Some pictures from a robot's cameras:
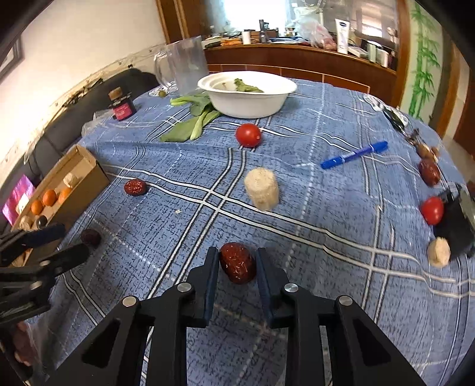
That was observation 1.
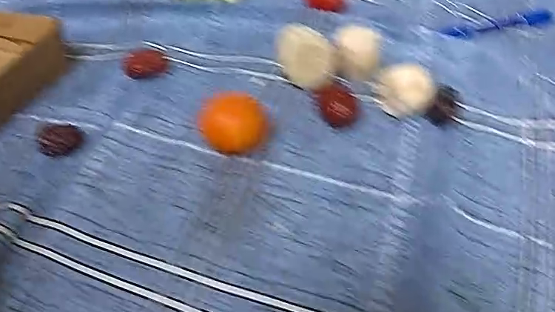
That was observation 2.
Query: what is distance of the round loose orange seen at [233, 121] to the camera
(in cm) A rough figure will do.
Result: 21 cm
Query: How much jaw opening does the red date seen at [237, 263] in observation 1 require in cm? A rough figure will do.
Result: 2 cm
